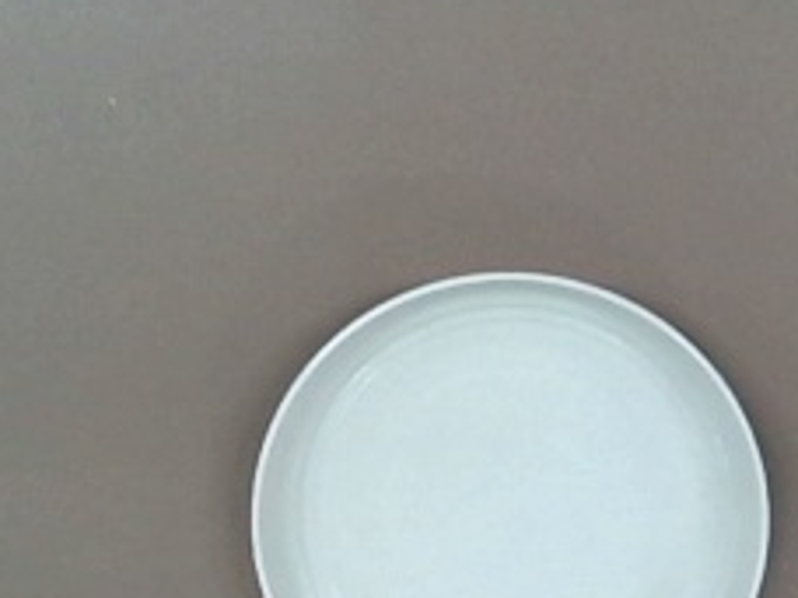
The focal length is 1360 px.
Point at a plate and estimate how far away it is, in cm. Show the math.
Location: (509, 477)
Endpoints: (253, 521), (768, 521)
Size in pixels = 768 - 253 = 515 px
Physical size ≈ 19.8 cm
Depth = focal length * physical size / size in pixels = 1360 * 19.8 / 515 = 52.3 cm
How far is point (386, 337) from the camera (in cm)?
51.4
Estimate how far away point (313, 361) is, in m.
0.504
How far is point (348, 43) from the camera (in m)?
0.500
